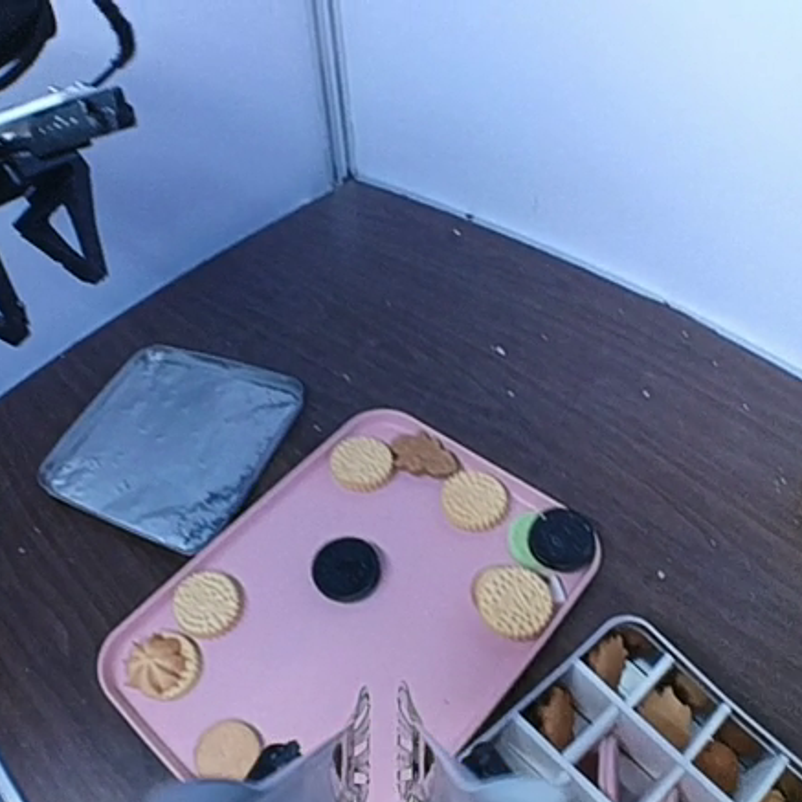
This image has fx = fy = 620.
For a person standing where the camera is and facing the same way, which hand, left or right, is nearer to the cookies?
Left.
If the gripper pushed the cookies sideways away from itself, which way would the cookies slide, right or left, from the camera's view?
Left.
Moving sideways, through which edge could the white divided box at (x=692, y=771) leave the frame after the shorter trip: right or left?
Right.
